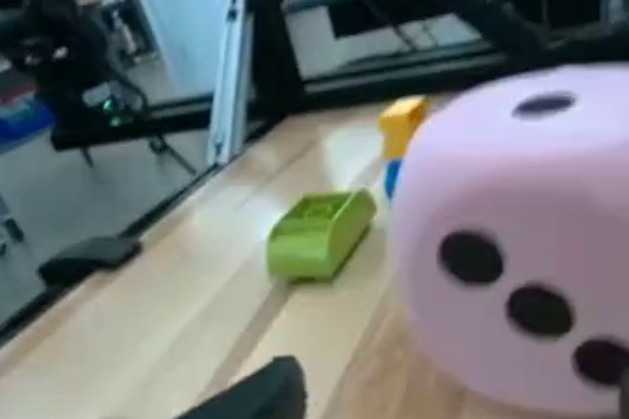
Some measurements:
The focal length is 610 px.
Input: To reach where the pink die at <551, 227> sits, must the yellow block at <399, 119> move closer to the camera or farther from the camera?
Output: closer
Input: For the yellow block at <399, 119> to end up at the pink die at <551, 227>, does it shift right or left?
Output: right
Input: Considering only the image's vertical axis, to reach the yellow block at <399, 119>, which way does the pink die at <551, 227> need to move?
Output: up
